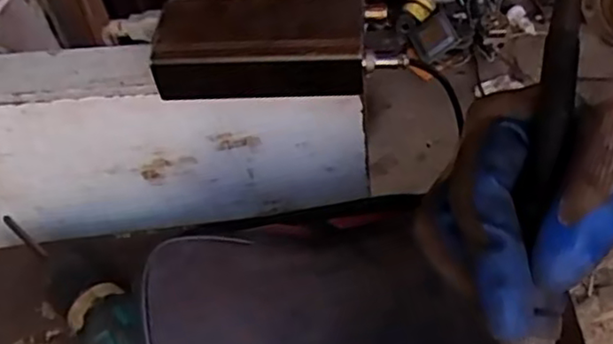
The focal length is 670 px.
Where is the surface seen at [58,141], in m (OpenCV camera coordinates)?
(-0.192, -0.024, 0.537)

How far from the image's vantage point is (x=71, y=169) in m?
0.563

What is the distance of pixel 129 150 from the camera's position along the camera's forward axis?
54.2 cm

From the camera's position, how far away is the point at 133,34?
51.4 centimetres

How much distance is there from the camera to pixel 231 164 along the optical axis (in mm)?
554

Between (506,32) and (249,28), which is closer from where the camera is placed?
(249,28)

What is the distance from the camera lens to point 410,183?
149.4cm

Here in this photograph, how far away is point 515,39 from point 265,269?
1470mm

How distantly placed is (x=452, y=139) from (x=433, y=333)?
1.195m

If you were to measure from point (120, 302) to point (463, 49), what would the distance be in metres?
1.377

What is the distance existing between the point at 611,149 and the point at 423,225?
78 millimetres

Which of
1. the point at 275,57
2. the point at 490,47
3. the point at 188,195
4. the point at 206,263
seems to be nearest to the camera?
the point at 206,263

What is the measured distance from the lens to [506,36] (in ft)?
5.515

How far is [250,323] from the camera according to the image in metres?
0.382

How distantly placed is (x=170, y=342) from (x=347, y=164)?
0.756 ft

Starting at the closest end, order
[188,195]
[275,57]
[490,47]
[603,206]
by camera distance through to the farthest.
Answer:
[603,206] < [275,57] < [188,195] < [490,47]

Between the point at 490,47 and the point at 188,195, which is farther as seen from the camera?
the point at 490,47

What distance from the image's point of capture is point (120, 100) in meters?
0.501

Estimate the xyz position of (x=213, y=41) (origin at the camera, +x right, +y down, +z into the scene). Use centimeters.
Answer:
(-6.2, -8.8, 46.1)

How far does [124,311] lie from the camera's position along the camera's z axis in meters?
0.464

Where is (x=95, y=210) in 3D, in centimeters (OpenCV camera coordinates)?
(-18.4, 3.4, 60.0)

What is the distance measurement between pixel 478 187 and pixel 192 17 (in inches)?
12.17

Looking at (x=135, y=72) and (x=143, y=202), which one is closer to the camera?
(x=135, y=72)
